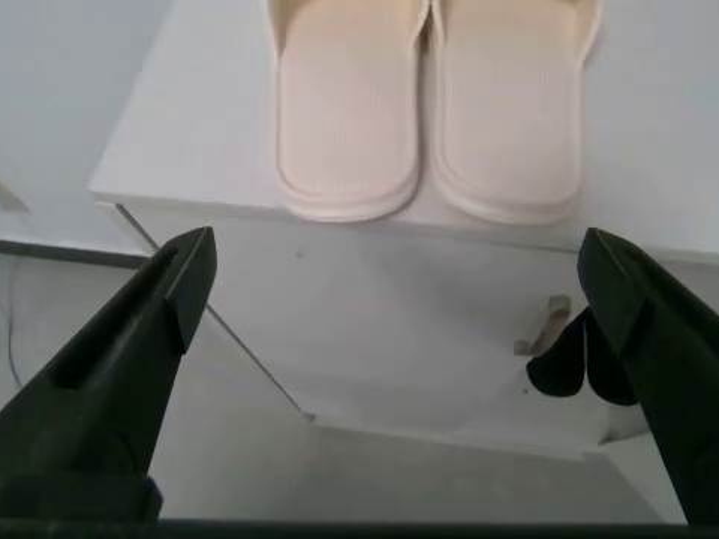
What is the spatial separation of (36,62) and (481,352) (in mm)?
647

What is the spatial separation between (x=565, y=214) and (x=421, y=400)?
46.1cm

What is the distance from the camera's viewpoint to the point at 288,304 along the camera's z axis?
36.1 cm

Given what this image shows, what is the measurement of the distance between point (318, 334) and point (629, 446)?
0.612 meters

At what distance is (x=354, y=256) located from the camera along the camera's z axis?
0.277 metres

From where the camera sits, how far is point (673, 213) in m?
0.242

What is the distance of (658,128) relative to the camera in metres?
0.266

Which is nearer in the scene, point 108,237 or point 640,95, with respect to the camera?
point 640,95

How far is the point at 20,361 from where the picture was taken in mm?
1130

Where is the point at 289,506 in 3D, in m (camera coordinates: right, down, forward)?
(-0.143, 0.484, 0.999)

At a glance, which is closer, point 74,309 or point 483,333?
point 483,333

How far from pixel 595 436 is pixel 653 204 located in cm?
75.3

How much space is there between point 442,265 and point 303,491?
0.881 m

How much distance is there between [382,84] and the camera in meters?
0.279

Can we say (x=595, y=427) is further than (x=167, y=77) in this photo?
Yes

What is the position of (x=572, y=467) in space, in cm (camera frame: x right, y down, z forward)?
(43.9, 41.0, 100.2)

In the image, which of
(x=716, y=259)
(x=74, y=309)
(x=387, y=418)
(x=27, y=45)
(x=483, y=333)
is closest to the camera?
(x=716, y=259)

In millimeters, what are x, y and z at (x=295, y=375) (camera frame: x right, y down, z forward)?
(-78, 128, 598)

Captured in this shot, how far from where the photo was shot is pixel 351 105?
0.900 ft

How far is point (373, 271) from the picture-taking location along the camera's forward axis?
29.1 centimetres

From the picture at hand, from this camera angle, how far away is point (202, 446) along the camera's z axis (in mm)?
1047

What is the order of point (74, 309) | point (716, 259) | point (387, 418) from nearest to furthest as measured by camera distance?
point (716, 259) → point (387, 418) → point (74, 309)

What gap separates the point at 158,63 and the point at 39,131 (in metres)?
0.594
